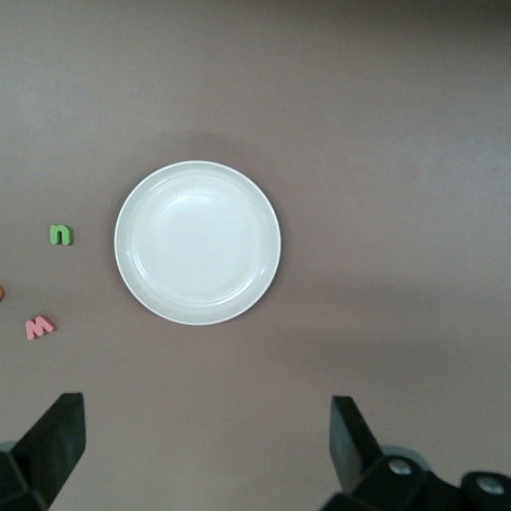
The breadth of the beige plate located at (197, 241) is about two hundred millimetres.
